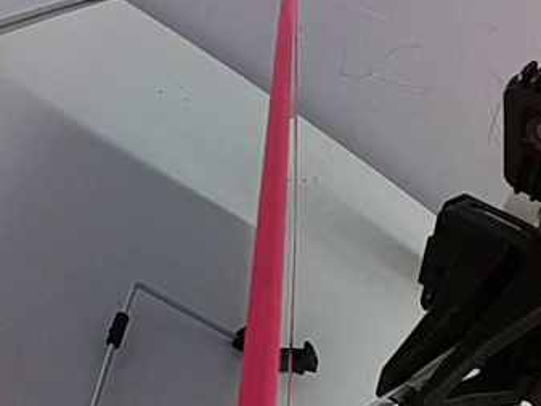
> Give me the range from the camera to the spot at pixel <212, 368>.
The spot at pixel <212, 368> appears at a camera distance of 16.4 inches.
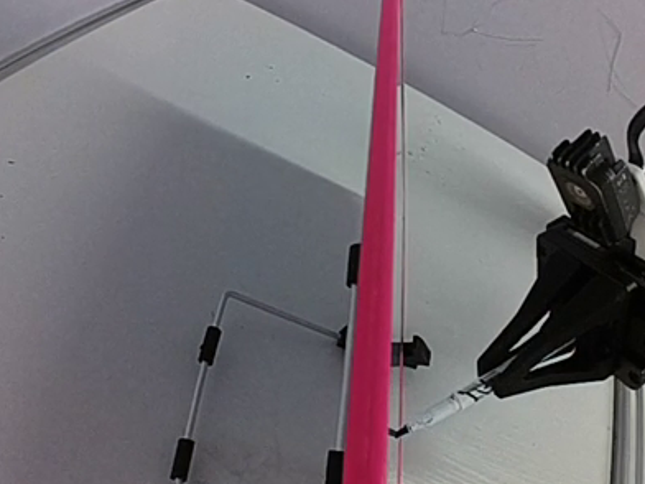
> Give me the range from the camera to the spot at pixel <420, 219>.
The spot at pixel <420, 219> appears at a camera distance of 22.7 inches.
